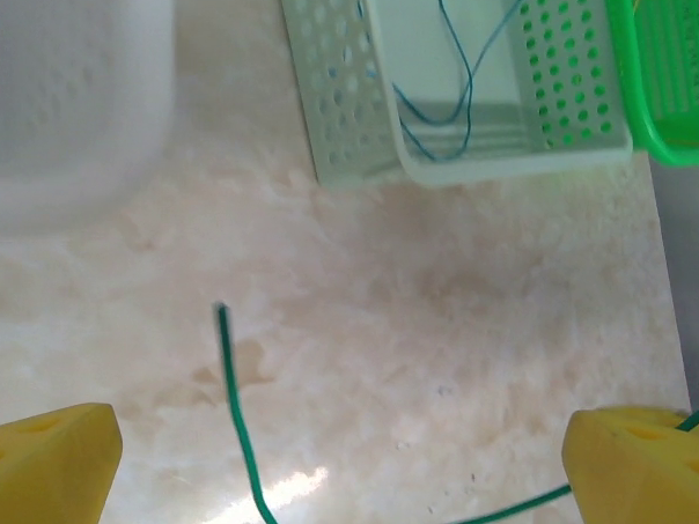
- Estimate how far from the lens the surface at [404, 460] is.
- Its depth is about 29.7 cm.
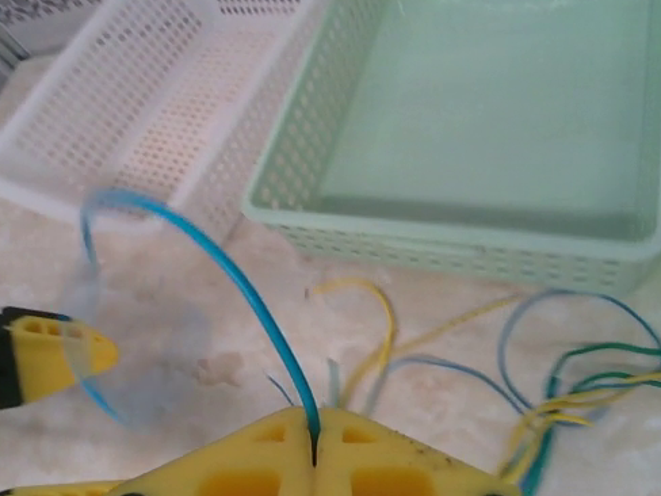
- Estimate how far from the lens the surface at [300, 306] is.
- Its depth is about 41.0 cm.
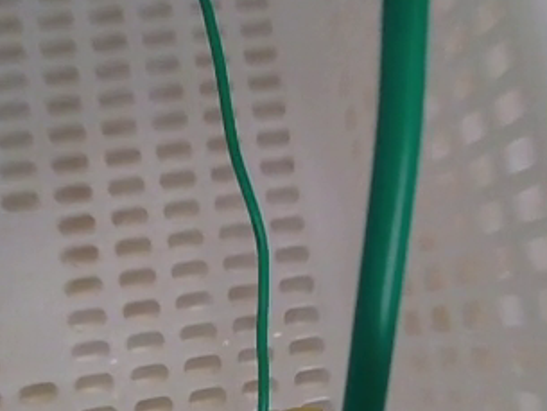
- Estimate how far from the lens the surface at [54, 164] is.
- Its depth is about 22.1 cm.
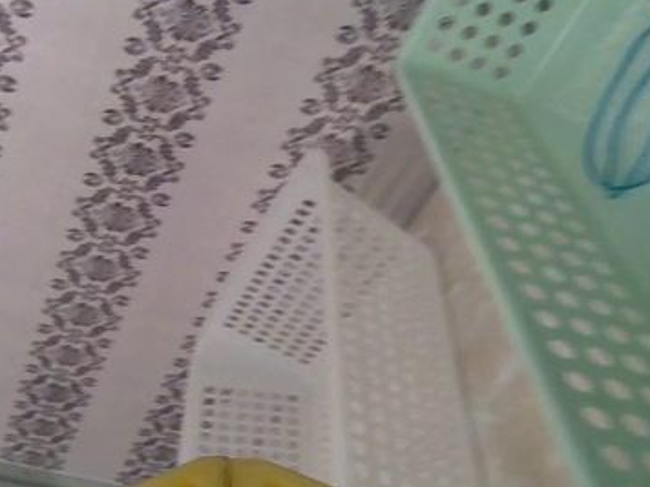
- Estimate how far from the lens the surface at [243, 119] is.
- Its depth is about 52.4 cm.
